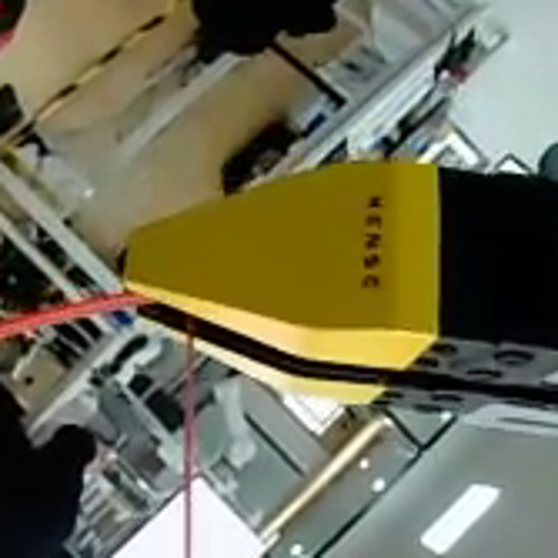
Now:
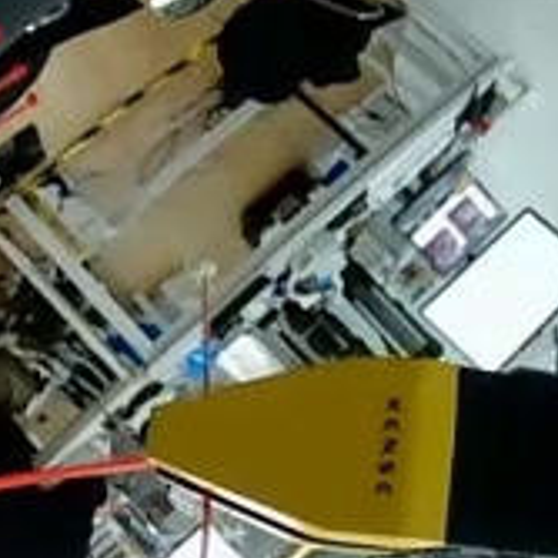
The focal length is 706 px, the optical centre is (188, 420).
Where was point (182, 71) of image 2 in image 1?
[157, 27]
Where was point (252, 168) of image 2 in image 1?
[230, 124]
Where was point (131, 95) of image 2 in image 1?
[107, 52]
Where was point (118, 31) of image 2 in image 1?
out of view
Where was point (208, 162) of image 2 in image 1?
[186, 118]
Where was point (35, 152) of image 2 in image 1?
[11, 111]
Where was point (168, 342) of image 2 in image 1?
hidden
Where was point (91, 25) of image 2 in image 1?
out of view
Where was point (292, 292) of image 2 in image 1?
hidden
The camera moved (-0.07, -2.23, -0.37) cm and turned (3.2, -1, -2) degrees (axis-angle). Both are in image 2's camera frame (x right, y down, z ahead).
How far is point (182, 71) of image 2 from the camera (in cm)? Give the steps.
Match in image 1: (157, 27)
Lens distortion: too large to triangulate
Estimated depth ≈ 217.3 cm
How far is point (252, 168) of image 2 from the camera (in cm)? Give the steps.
Match in image 1: (230, 124)
Lens distortion: too large to triangulate
Estimated depth ≈ 345.1 cm
